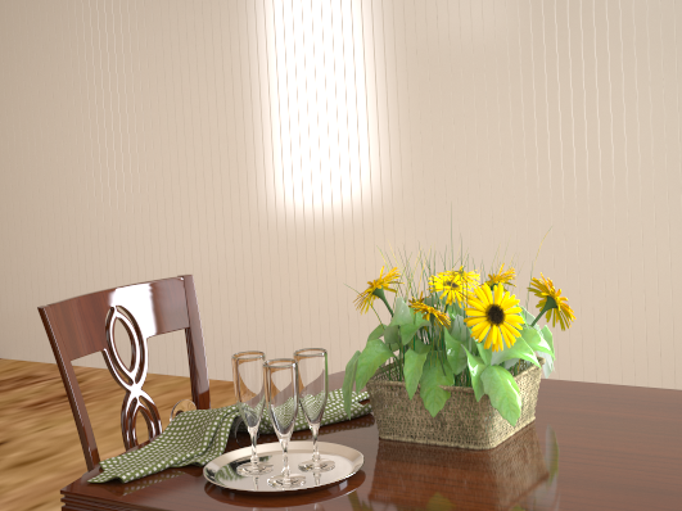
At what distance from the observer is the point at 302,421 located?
5.33ft

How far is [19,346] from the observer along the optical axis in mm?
6159

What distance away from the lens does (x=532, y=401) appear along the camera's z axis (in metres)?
1.59

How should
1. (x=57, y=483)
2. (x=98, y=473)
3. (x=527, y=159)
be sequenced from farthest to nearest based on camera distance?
(x=527, y=159) → (x=57, y=483) → (x=98, y=473)

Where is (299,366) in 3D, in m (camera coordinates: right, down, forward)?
(-0.05, 0.14, 1.42)

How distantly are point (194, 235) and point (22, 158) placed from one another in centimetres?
121

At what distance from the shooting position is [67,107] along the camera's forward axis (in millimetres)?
5751

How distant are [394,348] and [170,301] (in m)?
0.50

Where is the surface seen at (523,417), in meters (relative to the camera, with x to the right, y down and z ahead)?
(0.26, 0.23, 1.62)

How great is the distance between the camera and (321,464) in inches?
57.0

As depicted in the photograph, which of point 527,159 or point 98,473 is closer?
point 98,473

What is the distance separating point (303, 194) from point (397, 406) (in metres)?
3.49

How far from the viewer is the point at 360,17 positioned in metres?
4.75

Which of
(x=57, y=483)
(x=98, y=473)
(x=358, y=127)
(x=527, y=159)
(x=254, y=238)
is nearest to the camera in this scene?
(x=98, y=473)

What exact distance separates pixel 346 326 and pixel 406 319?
11.5ft

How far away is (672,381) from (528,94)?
1212mm

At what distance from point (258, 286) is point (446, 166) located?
1129 millimetres

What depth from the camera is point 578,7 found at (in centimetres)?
423

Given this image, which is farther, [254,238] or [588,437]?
[254,238]

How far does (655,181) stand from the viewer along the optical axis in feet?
13.7

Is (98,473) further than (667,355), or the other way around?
(667,355)

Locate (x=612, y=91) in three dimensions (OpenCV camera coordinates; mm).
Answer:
(1014, -613, 4207)

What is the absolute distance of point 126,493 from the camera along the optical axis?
1.39 metres
